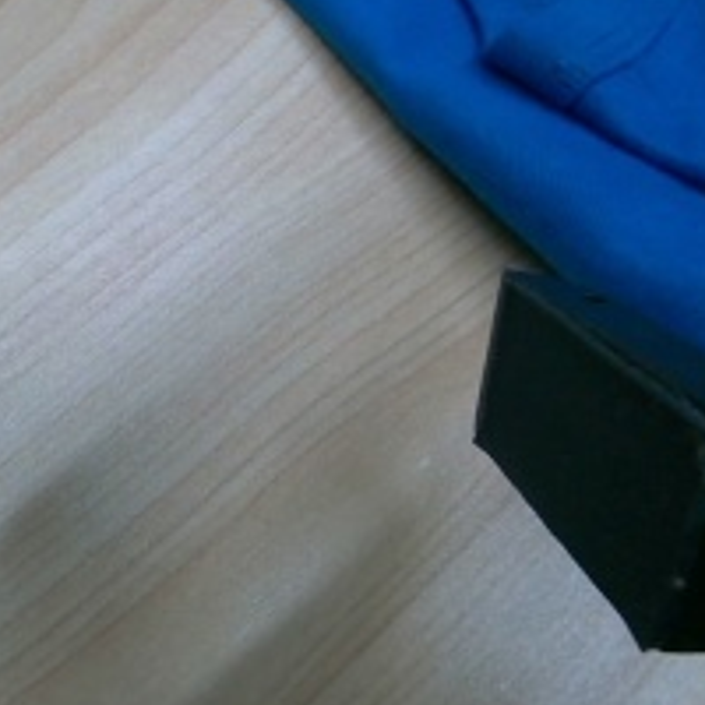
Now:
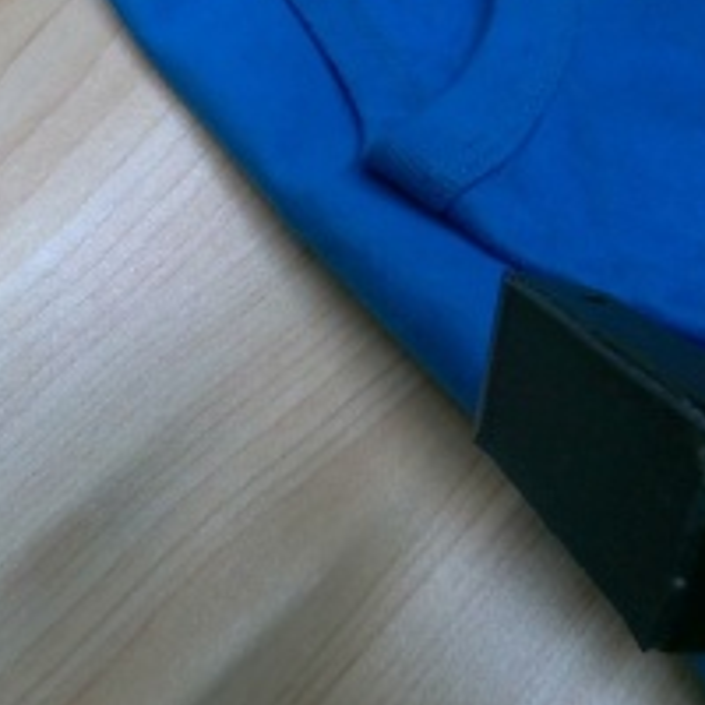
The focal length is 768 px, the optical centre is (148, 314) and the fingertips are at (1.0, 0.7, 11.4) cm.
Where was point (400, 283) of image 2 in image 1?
[524, 174]
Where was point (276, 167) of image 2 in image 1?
[392, 65]
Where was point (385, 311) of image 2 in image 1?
[508, 205]
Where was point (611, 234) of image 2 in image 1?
out of view
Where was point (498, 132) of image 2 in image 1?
[628, 29]
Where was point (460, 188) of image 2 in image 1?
[587, 82]
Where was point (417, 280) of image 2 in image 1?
[543, 170]
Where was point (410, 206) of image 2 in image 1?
[534, 100]
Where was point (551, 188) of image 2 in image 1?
[682, 87]
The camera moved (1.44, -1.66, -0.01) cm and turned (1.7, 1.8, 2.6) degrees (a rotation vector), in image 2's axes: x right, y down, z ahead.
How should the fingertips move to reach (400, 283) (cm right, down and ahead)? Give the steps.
Match in image 1: (524, 174)
Lens distortion: small
Corrected for the turn = (524, 174) rotated by (-1.7, -1.8, -2.6) degrees = (487, 183)
Shift in y = 183 − 283 = -100 px
Pixels from centre = 183 − 314 = -131 px
Depth = (focal length × move down − pixels from centre × move ahead) ÷ shift = (768 × (-1.66) − (-131) × (-0.01)) ÷ (-100) = (-1274.88 − 1.31) ÷ (-100) = -1276.19 ÷ (-100) = 12.8 cm
Right of the camera = (x − centre x) × depth ÷ focal length = (400 − 148) × 12.8 ÷ 768 = 4.2 cm
Down from the camera = (y − centre y) × depth ÷ focal length = (283 − 314) × 12.8 ÷ 768 = -0.5 cm
From the fingertips = (right, down, depth) − fingertips = (4.2, -0.5, 12.8) − (1.0, 0.7, 11.4) = (3.2, -1.2, 1.4) cm
Would the fingertips close on that exact spot? no
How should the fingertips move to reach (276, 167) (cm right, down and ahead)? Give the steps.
Match in image 1: (392, 65)
Lens distortion: small
Corrected for the turn = (392, 65) rotated by (-1.7, -1.8, -2.6) degrees = (353, 82)
Shift in y = 82 − 167 = -85 px
Pixels from centre = 82 − 314 = -232 px
Depth = (focal length × move down − pixels from centre × move ahead) ÷ shift = (768 × (-1.66) − (-232) × (-0.01)) ÷ (-85) = (-1274.88 − 2.32) ÷ (-85) = -1277.2 ÷ (-85) = 15.0 cm
Right of the camera = (x − centre x) × depth ÷ focal length = (276 − 148) × 15.0 ÷ 768 = 2.5 cm
Down from the camera = (y − centre y) × depth ÷ focal length = (167 − 314) × 15.0 ÷ 768 = -2.9 cm
From the fingertips = (right, down, depth) − fingertips = (2.5, -2.9, 15.0) − (1.0, 0.7, 11.4) = (1.5, -3.6, 3.6) cm
Would the fingertips close on that exact spot? no
